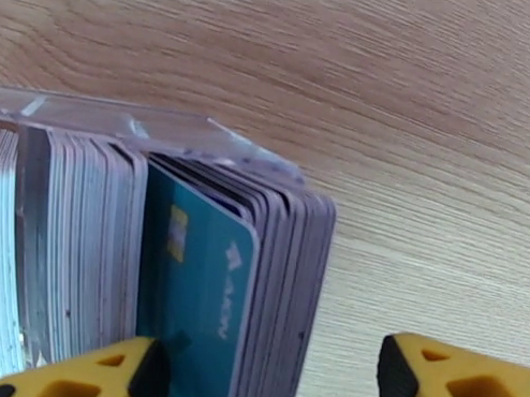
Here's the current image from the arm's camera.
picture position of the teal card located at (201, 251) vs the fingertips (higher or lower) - higher
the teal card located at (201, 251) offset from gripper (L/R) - 1.5 cm to the left
